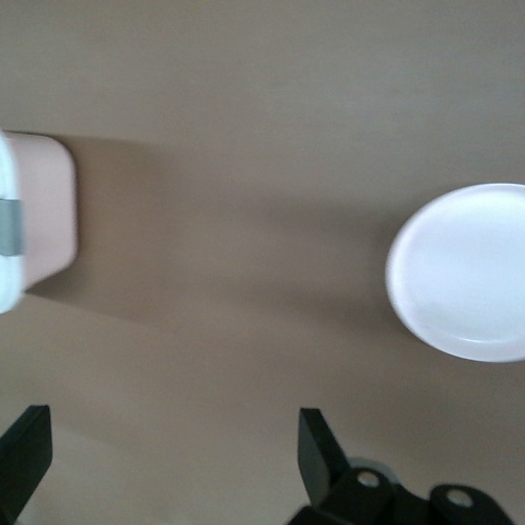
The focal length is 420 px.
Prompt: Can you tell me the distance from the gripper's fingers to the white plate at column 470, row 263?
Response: The gap is 402 mm.

